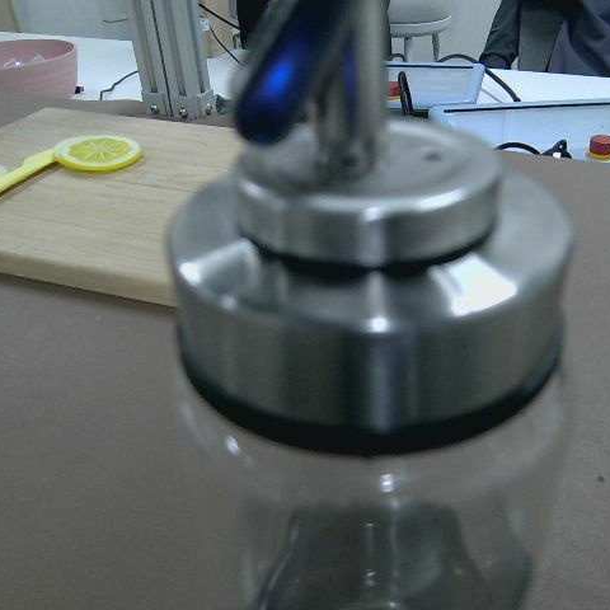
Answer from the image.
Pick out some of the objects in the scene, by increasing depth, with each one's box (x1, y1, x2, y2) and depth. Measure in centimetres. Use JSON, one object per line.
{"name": "glass bottle", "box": [169, 0, 573, 610], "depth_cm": 21.7}
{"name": "lemon slice", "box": [55, 135, 141, 172], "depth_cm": 46.0}

